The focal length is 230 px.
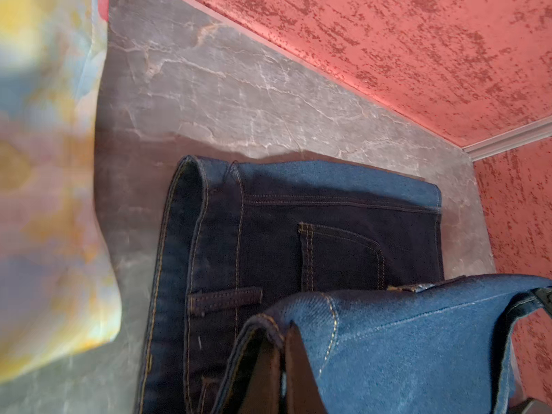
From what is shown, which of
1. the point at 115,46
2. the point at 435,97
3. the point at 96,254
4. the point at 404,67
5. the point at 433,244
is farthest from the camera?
the point at 435,97

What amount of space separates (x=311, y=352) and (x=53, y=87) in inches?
7.33

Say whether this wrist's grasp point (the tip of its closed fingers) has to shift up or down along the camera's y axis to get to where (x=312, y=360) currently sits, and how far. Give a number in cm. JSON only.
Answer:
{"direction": "down", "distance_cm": 1.8}

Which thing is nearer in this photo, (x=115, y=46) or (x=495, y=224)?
(x=115, y=46)

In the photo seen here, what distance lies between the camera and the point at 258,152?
0.814ft

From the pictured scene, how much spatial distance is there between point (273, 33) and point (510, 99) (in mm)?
479

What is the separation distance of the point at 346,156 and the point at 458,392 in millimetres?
270

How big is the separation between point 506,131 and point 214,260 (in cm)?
75.0

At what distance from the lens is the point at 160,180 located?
0.629ft

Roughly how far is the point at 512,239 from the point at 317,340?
2.386ft

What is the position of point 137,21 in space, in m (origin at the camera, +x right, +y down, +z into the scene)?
(-0.123, -0.154, 0.208)

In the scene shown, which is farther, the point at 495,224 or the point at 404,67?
the point at 495,224

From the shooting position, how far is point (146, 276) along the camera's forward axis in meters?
0.17

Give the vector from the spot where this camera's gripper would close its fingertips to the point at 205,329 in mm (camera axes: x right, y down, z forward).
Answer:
(-54, 35, 82)

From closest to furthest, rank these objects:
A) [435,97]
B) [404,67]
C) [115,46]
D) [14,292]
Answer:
[14,292] → [115,46] → [404,67] → [435,97]

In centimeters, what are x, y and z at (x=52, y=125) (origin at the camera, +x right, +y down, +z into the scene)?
(-12.5, -4.3, 13.3)

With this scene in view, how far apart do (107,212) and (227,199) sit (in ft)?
0.28

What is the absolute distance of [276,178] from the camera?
0.792 feet

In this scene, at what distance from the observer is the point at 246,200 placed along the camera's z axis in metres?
0.22

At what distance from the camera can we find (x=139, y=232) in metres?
0.18

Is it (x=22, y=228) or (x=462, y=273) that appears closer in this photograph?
(x=22, y=228)

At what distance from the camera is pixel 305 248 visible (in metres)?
0.24

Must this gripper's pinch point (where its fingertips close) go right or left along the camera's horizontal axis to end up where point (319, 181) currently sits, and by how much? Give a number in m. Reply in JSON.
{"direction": "right", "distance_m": 0.050}

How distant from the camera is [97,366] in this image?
0.15 meters

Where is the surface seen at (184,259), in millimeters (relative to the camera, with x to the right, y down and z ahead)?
(-71, 38, 184)

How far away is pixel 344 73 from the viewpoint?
37.2cm

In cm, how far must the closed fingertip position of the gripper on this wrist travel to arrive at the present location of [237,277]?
11.0
